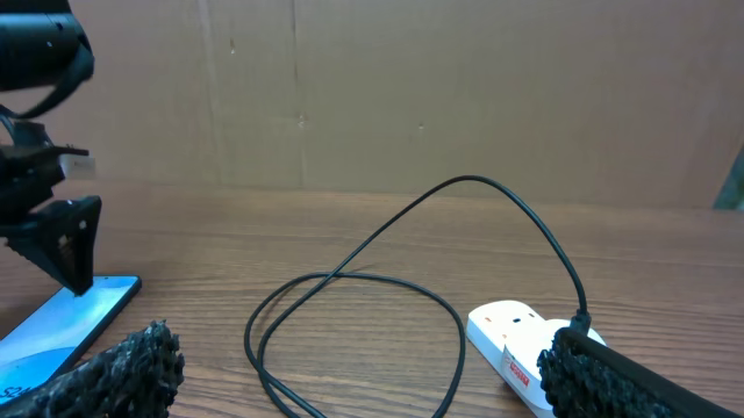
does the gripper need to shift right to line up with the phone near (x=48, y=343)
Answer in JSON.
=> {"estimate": false}
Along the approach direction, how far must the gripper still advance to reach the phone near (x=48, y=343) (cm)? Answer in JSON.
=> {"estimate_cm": 17.1}
